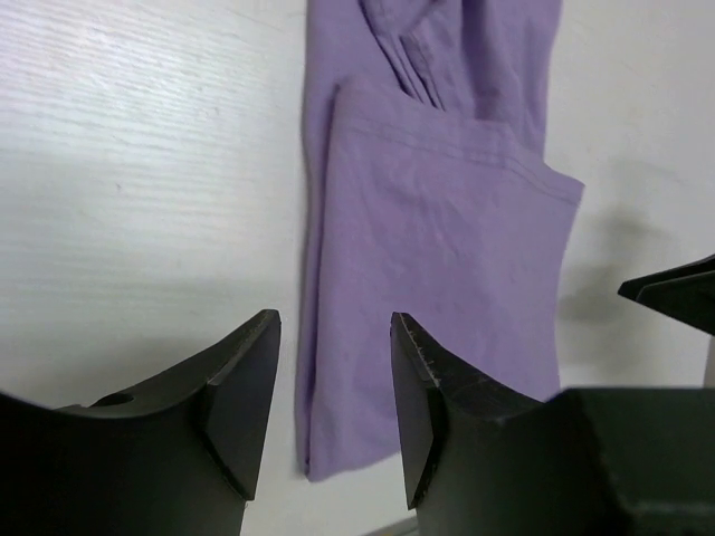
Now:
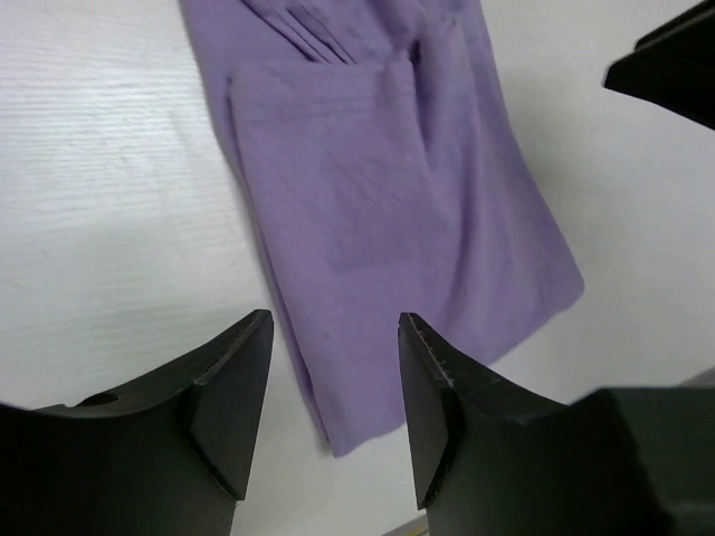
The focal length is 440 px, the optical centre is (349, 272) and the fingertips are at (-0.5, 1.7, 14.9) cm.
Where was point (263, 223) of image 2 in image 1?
[327, 228]
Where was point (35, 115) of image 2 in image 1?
[141, 41]
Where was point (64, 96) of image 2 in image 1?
[174, 29]
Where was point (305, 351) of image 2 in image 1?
[322, 366]
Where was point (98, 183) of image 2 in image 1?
[186, 128]
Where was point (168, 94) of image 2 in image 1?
[272, 56]
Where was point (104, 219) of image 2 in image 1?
[183, 166]
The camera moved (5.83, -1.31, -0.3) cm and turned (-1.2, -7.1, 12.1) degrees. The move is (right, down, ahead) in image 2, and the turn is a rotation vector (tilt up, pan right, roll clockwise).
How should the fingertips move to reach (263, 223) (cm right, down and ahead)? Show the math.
In image 1: (327, 228)
Lens distortion: small
Without the rotation = (327, 228) rotated by (1.2, 7.1, -12.1) degrees = (371, 219)
Parallax in x = 371 - 263 = 108 px
Pixels from centre = 371 - 349 = 22 px
Depth = (focal length · move right - pixels from centre · move ahead) / parallax = (440 · 5.83 - 22 · (-0.3)) / 108 = (2565.2 - (-6.6)) / 108 = 2571.8 / 108 = 23.8 cm
Right of the camera = (x - centre x) · depth / focal length = (263 - 349) · 23.8 / 440 = -4.7 cm
Down from the camera = (y - centre y) · depth / focal length = (223 - 272) · 23.8 / 440 = -2.7 cm
Offset = (right, down, depth) - fingertips = (-4.7, -2.7, 23.8) - (-0.5, 1.7, 14.9) = (-4.2, -4.4, 8.9) cm
Would the fingertips close on that exact spot? no
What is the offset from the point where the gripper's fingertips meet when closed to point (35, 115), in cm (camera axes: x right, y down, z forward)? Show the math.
In image 1: (141, 41)
Lens distortion: small
Without the rotation = (141, 41) rotated by (1.2, 7.1, -12.1) degrees = (161, 83)
Parallax in x = 161 - 35 = 126 px
Pixels from centre = 161 - 349 = -188 px
Depth = (focal length · move right - pixels from centre · move ahead) / parallax = (440 · 5.83 - (-188) · (-0.3)) / 126 = (2565.2 - 56.4) / 126 = 2508.8 / 126 = 19.9 cm
Right of the camera ≈ -14.4 cm
Down from the camera ≈ -7.2 cm
Offset = (right, down, depth) - fingertips = (-14.4, -7.2, 19.9) - (-0.5, 1.7, 14.9) = (-13.9, -8.9, 5.0) cm
Would the fingertips close on that exact spot? no
